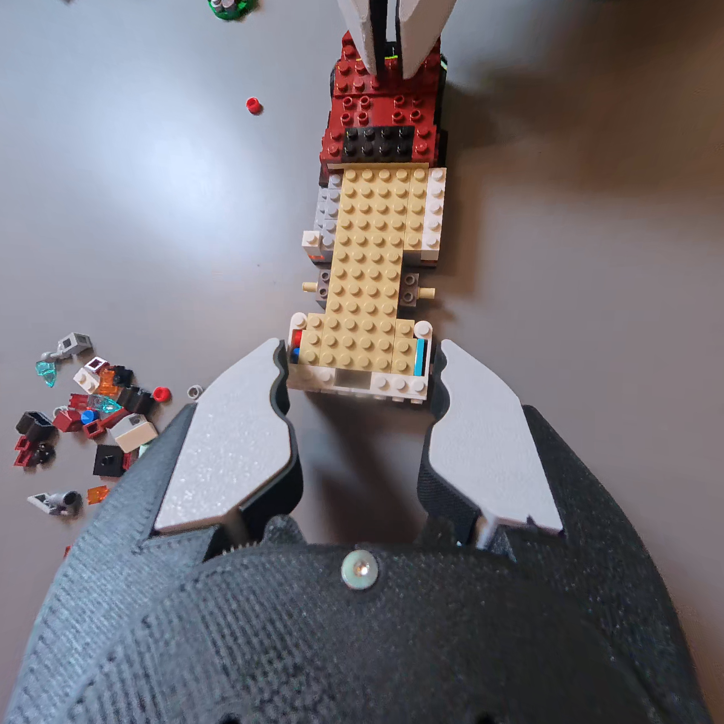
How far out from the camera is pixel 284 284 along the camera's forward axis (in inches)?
6.49

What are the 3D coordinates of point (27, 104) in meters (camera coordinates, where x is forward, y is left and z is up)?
(0.211, 0.232, 0.179)

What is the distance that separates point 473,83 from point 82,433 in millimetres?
288

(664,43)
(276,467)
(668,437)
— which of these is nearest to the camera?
(276,467)

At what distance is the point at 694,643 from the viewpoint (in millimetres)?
117

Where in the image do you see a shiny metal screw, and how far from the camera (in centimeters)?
(359,569), 5.2 centimeters

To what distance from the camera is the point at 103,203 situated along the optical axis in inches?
7.48

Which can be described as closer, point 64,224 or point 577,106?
point 577,106

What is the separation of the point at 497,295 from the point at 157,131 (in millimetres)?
229

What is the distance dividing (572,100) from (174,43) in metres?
0.25

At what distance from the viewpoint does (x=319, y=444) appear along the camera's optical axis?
150 millimetres

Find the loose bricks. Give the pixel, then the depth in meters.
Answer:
(90, 411), 0.168 meters

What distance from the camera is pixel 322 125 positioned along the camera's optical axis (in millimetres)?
175

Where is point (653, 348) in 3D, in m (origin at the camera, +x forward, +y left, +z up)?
(0.134, -0.129, 0.006)

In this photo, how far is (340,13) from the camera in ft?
0.60

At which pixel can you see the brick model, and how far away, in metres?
(372, 250), 0.138 metres

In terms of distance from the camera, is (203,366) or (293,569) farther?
(203,366)

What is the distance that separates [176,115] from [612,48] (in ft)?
0.81

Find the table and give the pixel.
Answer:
[137,196]

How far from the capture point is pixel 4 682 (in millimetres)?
155

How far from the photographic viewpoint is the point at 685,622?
11.9 centimetres
